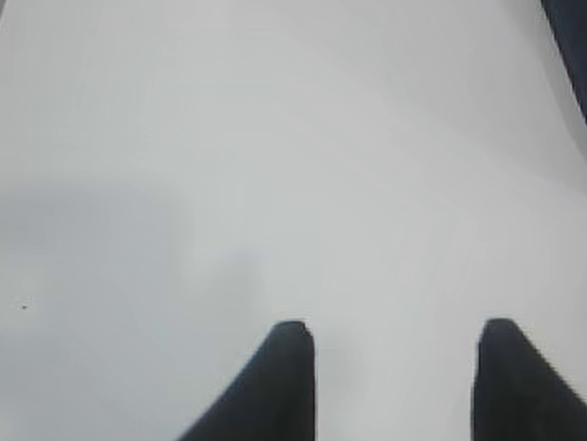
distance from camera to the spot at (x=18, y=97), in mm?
501 mm
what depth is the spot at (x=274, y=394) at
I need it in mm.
95 mm
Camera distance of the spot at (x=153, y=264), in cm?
41.9 cm
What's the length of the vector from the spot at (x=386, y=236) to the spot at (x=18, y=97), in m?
0.244 m
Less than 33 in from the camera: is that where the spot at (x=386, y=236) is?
yes
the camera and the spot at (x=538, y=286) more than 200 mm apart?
yes
